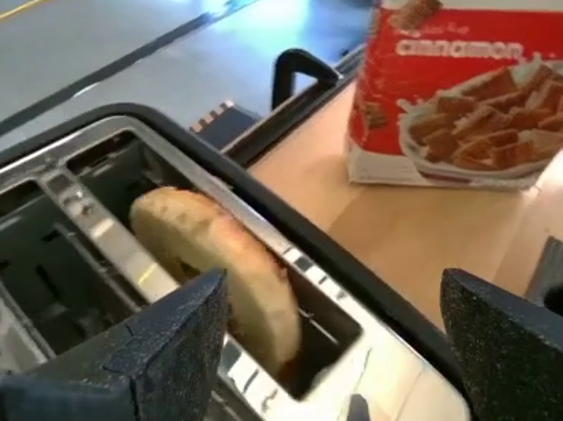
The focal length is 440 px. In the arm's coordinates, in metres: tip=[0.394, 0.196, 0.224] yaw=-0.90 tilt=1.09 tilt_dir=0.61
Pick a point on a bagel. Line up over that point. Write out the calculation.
Bagel: pixel (244, 260)
Going straight down, the gripper lands at: (301, 374)
Gap right in the image ≈ -0.022 m
Gap up in the image ≈ 0.037 m
Image right, in the arm's axes = (cos(yaw), sin(yaw)) = (cos(-0.90), sin(-0.90)) = (0.622, -0.783)
Image up, in the arm's axes = (-sin(yaw), cos(yaw)) = (0.783, 0.622)
Move = gap right · image right + gap up · image up = -0.022 · (0.622, -0.783) + 0.037 · (0.783, 0.622) = (0.015, 0.040) m
Goal = tip + move = (0.394, 0.196) + (0.015, 0.040) = (0.409, 0.236) m
Distance to move = √(0.015² + 0.040²) = 0.043 m
Lined up to begin with (within 0.02 m)? 0.043 ≥ 0.02, so no
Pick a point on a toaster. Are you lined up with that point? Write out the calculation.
Toaster: pixel (57, 251)
Going straight down, the gripper lands at: (301, 374)
Gap right in the image ≈ -0.100 m
Gap up in the image ≈ 0.048 m
Image right, in the arm's axes = (cos(yaw), sin(yaw)) = (cos(-0.90), sin(-0.90)) = (0.622, -0.783)
Image up, in the arm's axes = (-sin(yaw), cos(yaw)) = (0.783, 0.622)
Move = gap right · image right + gap up · image up = -0.100 · (0.622, -0.783) + 0.048 · (0.783, 0.622) = (-0.025, 0.108) m
Goal = tip + move = (0.394, 0.196) + (-0.025, 0.108) = (0.369, 0.304) m
Distance to move = √((-0.025)² + 0.108²) = 0.111 m
Lined up (within 0.02 m)? 0.111 ≥ 0.02, so no
